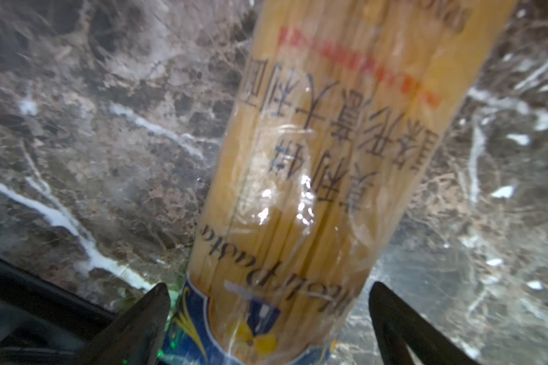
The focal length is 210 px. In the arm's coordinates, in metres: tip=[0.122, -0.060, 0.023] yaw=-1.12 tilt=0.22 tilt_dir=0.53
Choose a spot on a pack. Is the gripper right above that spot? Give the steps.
Pack: pixel (313, 158)
Where the gripper would land: (267, 292)
Gap right in the picture ≈ 0.015 m
Gap up in the picture ≈ 0.061 m
Picture right, in the arm's axes = (cos(yaw), sin(yaw)) = (cos(-1.12), sin(-1.12)) = (0.436, -0.900)
Picture up, in the arm's axes = (-sin(yaw), cos(yaw)) = (0.900, 0.436)
Move = gap right × picture right + gap up × picture up = 0.015 × (0.436, -0.900) + 0.061 × (0.900, 0.436) = (0.061, 0.013) m
New position = tip + move = (0.122, -0.060) + (0.061, 0.013) = (0.183, -0.047) m
Distance to move = √(0.061² + 0.013²) = 0.062 m
Lined up (within 0.02 m)? 0.062 ≥ 0.02, so no
